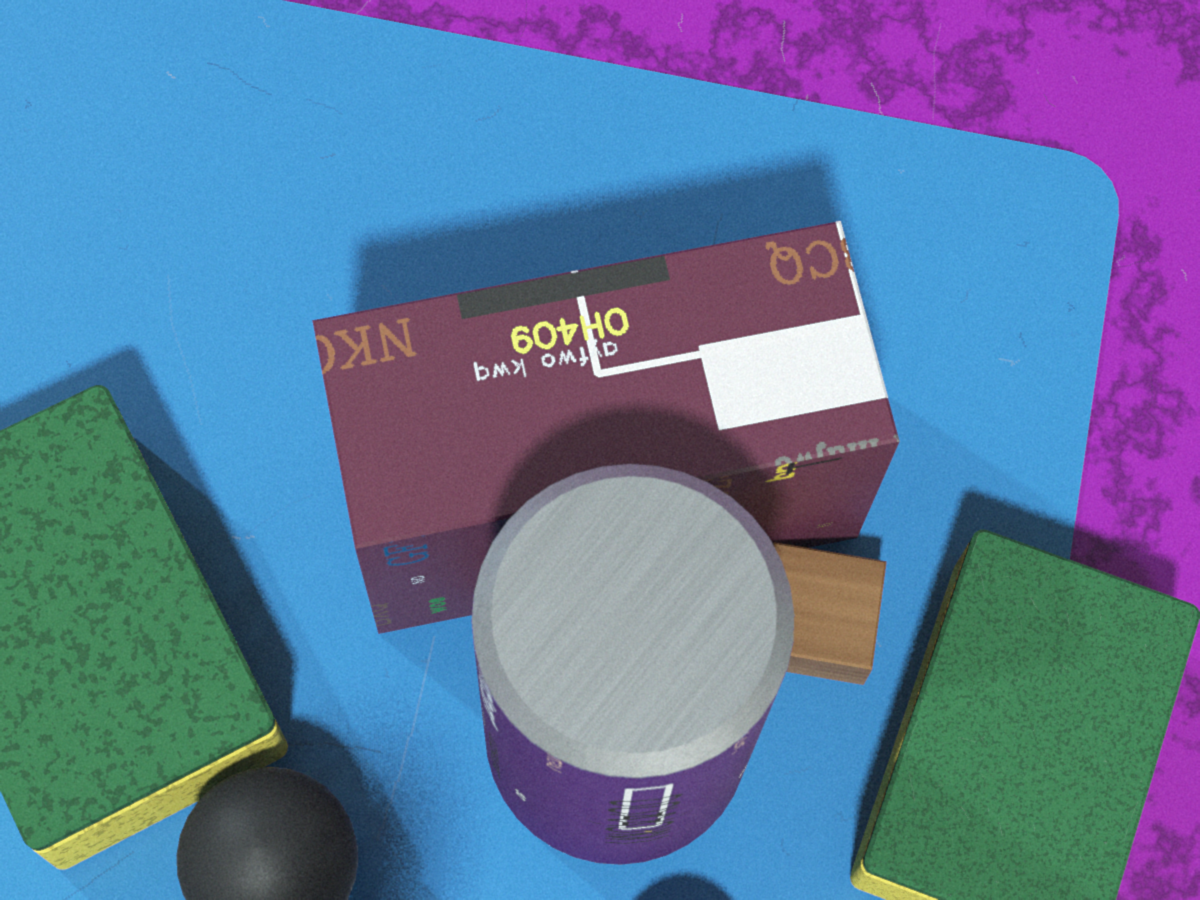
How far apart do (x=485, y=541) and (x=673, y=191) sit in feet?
0.47

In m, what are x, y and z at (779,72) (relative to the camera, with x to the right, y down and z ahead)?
(0.050, -0.105, 0.652)

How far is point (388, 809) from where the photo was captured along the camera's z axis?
582mm

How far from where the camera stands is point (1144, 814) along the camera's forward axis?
0.59m

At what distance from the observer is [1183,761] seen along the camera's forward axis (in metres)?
0.59

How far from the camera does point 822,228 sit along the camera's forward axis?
0.55 metres

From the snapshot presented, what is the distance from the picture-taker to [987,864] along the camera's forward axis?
55.0cm

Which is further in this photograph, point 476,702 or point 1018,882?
point 476,702

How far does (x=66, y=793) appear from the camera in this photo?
545 mm

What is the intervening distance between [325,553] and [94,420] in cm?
6.9

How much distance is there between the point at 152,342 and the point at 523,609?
0.623 ft

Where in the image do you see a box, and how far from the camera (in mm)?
(600,388), 535 mm

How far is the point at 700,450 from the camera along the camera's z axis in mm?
531

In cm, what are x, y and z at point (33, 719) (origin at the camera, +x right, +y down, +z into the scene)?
(-13.4, 6.4, 55.1)

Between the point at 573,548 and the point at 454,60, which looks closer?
the point at 573,548

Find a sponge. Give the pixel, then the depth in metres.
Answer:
(1027, 733), 0.560 metres

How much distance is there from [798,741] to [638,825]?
3.17 inches

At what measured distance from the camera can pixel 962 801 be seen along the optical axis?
554mm

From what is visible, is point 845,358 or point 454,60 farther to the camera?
point 454,60
